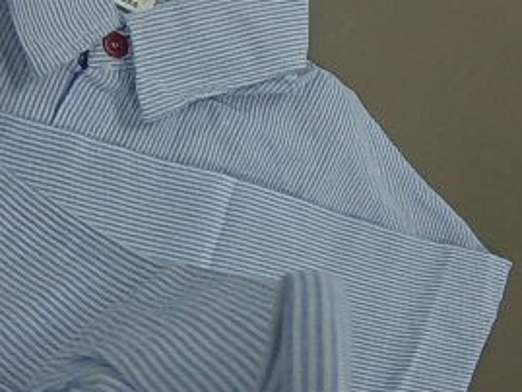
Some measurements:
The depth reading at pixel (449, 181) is 53 centimeters.
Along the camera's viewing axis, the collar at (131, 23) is 42 centimeters out.
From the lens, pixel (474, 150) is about 54 centimeters away.
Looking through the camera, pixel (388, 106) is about 51 centimeters away.
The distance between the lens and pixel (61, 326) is 40 centimeters.
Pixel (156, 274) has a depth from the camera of 42 centimeters.
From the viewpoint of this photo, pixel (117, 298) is 42 centimeters away.
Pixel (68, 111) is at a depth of 41 centimeters.
